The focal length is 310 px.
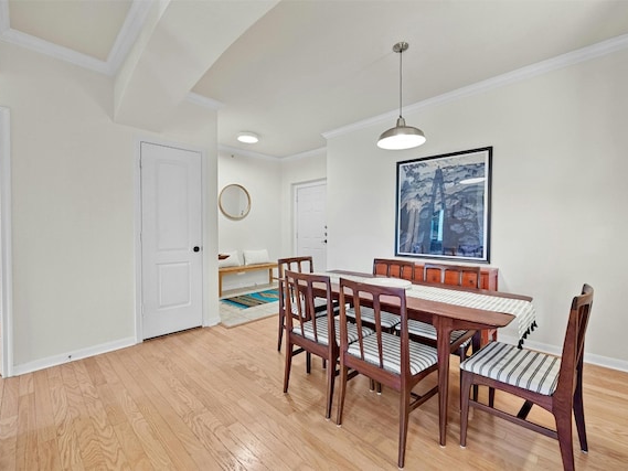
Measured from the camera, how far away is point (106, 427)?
1.82 metres

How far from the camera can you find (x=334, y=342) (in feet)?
6.25

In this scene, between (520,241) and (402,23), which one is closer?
(402,23)

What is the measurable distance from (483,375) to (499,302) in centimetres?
51

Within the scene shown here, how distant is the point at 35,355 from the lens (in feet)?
8.31

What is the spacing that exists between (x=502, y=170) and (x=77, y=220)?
3.95 metres

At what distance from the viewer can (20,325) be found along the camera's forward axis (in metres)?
2.47

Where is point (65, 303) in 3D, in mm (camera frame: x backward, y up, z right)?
(-2673, -587, -2129)

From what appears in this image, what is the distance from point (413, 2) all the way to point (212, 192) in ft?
8.61

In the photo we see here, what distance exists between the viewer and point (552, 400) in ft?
4.44

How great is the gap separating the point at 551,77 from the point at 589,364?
8.20ft

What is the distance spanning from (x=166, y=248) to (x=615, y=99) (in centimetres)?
423

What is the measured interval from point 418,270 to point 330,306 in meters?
1.60

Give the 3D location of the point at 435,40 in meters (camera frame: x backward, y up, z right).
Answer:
(-2.39, 1.53, 0.95)

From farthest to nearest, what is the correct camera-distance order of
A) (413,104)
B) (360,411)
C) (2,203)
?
(413,104)
(2,203)
(360,411)

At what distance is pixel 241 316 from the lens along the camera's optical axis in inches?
155

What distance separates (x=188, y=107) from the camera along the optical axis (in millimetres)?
3375

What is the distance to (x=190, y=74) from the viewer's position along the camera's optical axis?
226cm

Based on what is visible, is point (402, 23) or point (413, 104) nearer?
point (402, 23)

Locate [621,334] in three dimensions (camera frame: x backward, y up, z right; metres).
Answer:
(-2.41, -0.79, 2.45)

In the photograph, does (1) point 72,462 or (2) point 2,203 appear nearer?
(1) point 72,462

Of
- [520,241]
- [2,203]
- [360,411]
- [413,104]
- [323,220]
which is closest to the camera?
[360,411]

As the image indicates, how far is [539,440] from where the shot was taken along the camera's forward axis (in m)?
1.65
